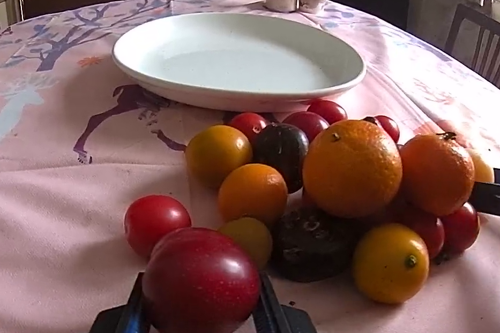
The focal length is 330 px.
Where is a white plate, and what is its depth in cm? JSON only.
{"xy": [255, 62], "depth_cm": 33.7}
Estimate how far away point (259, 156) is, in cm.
18.3
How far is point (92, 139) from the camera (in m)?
0.24
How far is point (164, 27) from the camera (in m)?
0.37
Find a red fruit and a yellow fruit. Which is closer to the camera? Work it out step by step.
Red fruit: pixel (201, 282), depth ≈ 9.5 cm
Yellow fruit: pixel (389, 260), depth ≈ 11.6 cm
Comparison: 9.5 < 11.6
Closer to the camera: red fruit
